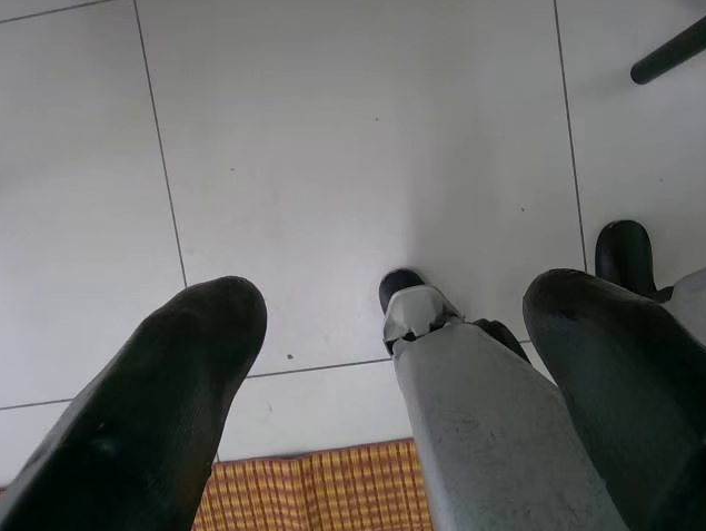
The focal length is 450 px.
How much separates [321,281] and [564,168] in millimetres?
364

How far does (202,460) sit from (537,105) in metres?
0.64

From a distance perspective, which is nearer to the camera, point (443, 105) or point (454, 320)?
point (454, 320)

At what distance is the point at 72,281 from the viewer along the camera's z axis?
0.67 metres

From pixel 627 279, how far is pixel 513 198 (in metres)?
0.19

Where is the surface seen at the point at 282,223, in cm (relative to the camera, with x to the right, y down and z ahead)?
(-9.8, -5.9, 63.8)

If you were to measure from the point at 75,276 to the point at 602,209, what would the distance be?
0.76 metres

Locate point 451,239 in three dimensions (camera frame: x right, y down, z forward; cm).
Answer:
(13.8, -3.5, 62.6)

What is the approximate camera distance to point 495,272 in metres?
0.62

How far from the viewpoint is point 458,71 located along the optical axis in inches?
23.70

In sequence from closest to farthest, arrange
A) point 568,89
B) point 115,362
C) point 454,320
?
1. point 115,362
2. point 454,320
3. point 568,89

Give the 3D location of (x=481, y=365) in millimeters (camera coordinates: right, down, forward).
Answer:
(56, 43, 194)

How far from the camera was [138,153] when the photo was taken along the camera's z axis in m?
0.65

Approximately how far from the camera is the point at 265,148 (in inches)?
24.90

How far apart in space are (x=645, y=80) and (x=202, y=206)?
2.036ft

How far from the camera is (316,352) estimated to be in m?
0.65

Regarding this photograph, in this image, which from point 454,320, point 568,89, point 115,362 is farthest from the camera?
point 568,89

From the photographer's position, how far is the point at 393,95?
24.07 inches

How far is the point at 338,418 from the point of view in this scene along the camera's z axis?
2.159 feet

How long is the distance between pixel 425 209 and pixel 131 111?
44.1 centimetres

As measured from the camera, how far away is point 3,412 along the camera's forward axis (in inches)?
27.77
